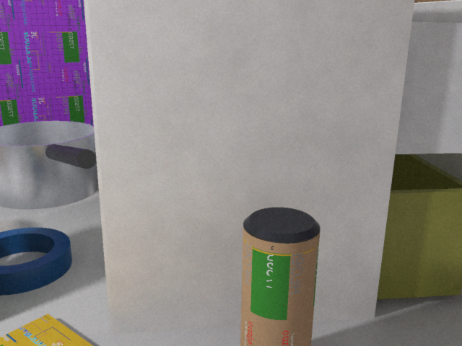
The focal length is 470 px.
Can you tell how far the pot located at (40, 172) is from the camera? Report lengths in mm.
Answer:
665mm.
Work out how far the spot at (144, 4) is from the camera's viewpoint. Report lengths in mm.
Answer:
333mm.
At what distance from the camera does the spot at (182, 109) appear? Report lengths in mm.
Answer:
360mm.
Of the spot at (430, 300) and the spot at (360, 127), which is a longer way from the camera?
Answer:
The spot at (430, 300).
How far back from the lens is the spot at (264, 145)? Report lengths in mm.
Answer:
376mm.
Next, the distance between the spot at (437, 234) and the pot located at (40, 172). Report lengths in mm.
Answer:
518mm.
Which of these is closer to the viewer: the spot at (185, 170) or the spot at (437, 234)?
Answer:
The spot at (185, 170).
